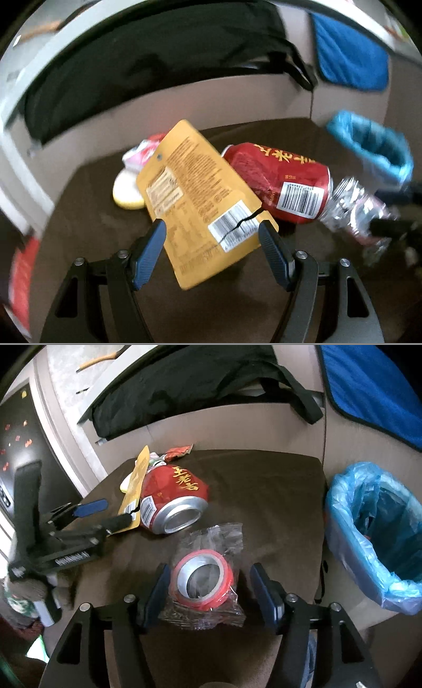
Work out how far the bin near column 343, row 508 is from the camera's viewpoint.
approx. 14.0 cm
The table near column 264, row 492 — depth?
approx. 20.5 cm
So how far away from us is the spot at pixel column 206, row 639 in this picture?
approx. 10.7 cm
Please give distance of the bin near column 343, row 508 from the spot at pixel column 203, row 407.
approx. 31.3 cm
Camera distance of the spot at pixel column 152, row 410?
approx. 30.6 cm
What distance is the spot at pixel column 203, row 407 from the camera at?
approx. 27.7 cm
